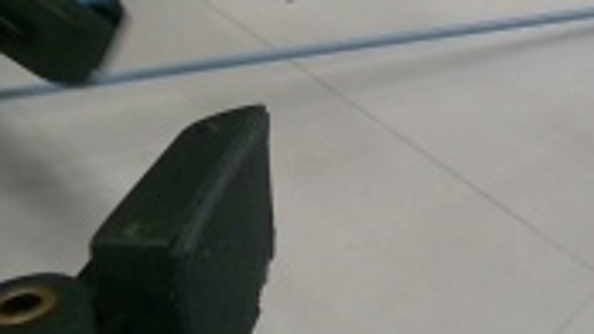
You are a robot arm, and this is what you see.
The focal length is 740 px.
The spot at <52, 281> has a depth from the camera of 3.0in.
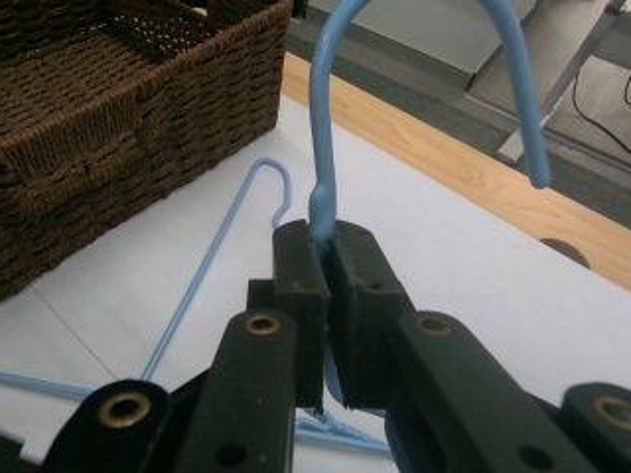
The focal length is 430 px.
The spot at <515, 198> has a depth from the camera of 17.0in.
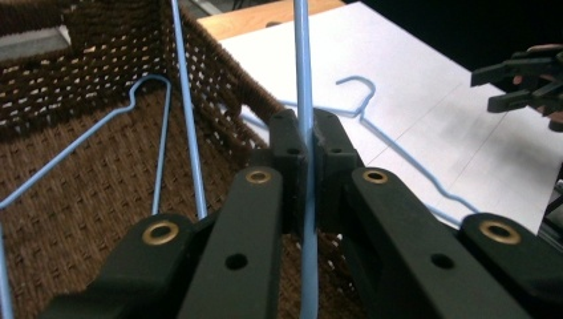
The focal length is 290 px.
The spot at <59, 134> has a depth from the camera of 11.3in.
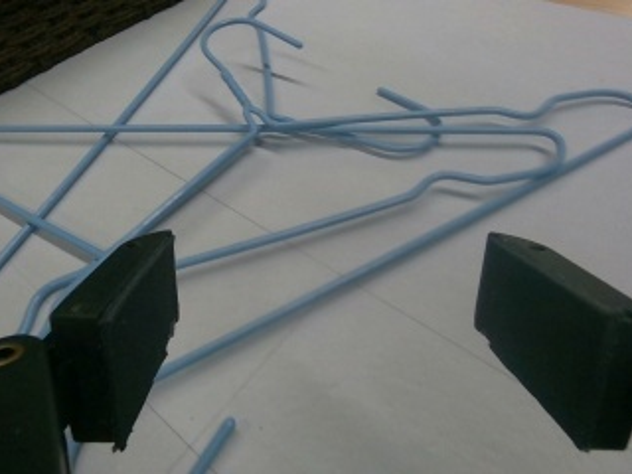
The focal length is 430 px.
The spot at <79, 453> has a depth from the camera of 5.9in.
